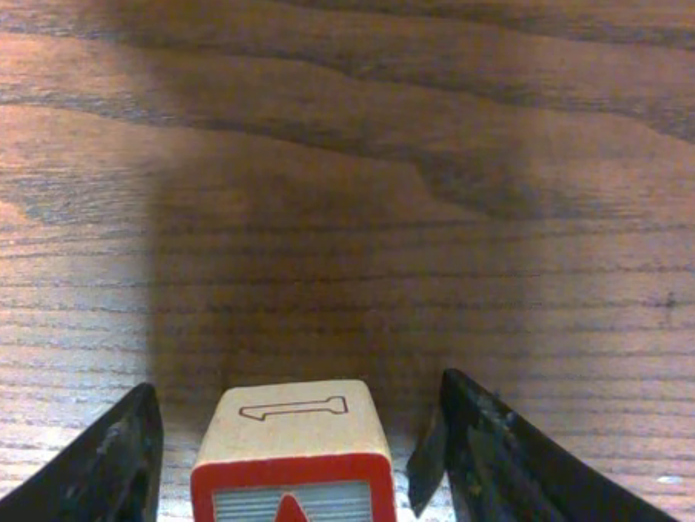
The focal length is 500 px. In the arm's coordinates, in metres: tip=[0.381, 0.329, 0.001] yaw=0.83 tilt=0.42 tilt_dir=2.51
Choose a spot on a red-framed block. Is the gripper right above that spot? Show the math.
Red-framed block: at (293, 439)
Where the gripper would land: (287, 426)
Offset right in the image ≈ 0.002 m
Offset up in the image ≈ 0.005 m (measured in the arm's xy plane; from this camera angle, the point appears below the landing spot)
Image right, in the arm's axes = (cos(yaw), sin(yaw)) = (cos(0.83), sin(0.83)) = (0.675, 0.738)
Image up, in the arm's axes = (-sin(yaw), cos(yaw)) = (-0.738, 0.675)
Move = offset right · image right + offset up · image up = 0.002 · (0.675, 0.738) + 0.005 · (-0.738, 0.675) = (-0.002, 0.005) m
Goal = tip + move = (0.381, 0.329) + (-0.002, 0.005) = (0.379, 0.334) m
Length of the move = √((-0.002)² + 0.005²) = 0.005 m
Lined up (within 0.02 m)? 0.005 < 0.02, so yes
